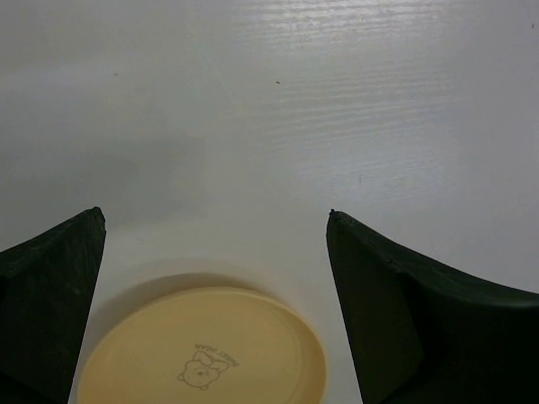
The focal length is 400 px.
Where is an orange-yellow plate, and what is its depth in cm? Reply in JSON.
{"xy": [218, 349], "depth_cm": 32.4}
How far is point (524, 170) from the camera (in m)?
0.313
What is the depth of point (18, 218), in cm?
26.5
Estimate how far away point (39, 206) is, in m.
0.264
